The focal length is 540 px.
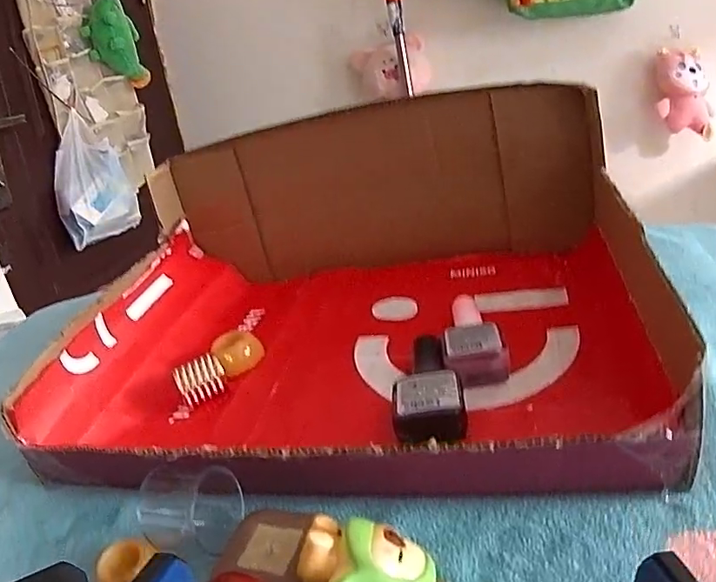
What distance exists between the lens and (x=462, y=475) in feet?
0.636

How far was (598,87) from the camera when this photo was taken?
1.249 metres

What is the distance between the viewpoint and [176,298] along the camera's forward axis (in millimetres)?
429

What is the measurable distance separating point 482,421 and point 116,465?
188mm

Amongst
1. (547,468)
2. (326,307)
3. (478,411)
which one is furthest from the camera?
(326,307)

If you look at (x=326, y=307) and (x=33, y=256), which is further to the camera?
(x=33, y=256)

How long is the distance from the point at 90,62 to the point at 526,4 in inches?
40.10

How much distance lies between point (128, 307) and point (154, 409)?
0.337 ft

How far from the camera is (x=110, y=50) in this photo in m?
1.105

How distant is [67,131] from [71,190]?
0.153 metres

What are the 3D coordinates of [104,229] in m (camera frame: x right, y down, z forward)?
(-0.559, -0.159, 1.091)

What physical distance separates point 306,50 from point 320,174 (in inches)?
43.92

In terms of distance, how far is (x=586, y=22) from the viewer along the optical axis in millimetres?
1180

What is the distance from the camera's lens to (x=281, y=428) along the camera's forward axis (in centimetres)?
27.8

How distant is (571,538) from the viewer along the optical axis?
0.177m

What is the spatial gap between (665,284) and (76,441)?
331 millimetres

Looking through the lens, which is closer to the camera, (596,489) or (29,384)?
(596,489)

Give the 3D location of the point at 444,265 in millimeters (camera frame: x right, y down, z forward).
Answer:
(70, -21, 430)

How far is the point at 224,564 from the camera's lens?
0.185 meters

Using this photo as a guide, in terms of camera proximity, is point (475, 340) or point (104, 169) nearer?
point (475, 340)

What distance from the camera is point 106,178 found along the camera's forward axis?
42.02 inches

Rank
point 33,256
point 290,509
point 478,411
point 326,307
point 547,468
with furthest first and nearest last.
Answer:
point 33,256 > point 326,307 > point 478,411 > point 290,509 > point 547,468

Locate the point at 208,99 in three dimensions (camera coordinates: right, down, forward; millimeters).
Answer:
(-450, -589, 1497)
